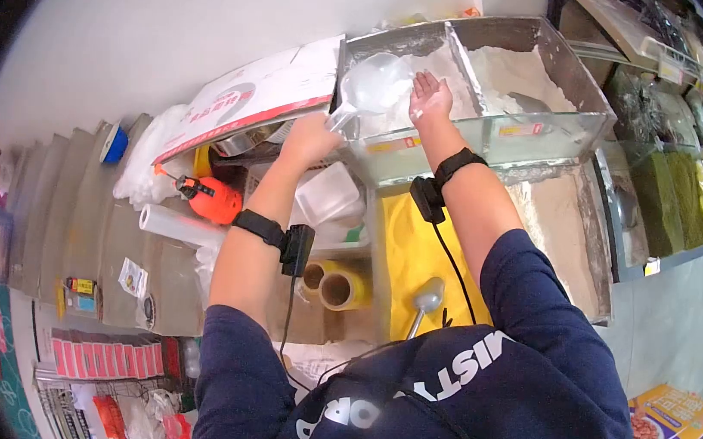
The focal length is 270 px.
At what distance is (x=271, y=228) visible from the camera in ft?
0.975

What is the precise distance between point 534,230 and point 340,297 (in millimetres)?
544

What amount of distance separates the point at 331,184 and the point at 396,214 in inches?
9.10

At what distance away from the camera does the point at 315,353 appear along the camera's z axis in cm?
119.0

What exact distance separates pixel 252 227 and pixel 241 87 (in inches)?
24.20

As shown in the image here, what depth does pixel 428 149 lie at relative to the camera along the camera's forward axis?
364 millimetres

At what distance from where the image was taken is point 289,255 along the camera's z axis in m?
0.329

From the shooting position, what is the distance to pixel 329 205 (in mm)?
821

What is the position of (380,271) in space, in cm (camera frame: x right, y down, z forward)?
(7.0, 12.5, 63.1)

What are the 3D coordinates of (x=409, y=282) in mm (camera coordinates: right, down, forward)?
(145, 159, 642)

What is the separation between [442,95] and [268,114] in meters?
0.370

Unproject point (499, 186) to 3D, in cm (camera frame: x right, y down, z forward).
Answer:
(17.4, -4.2, 27.7)

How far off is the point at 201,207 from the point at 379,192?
1.935 ft

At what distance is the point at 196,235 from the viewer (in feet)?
2.750

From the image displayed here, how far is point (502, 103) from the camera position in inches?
21.30

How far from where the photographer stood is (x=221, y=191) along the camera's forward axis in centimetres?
82.9

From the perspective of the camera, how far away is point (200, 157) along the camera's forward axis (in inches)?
29.54
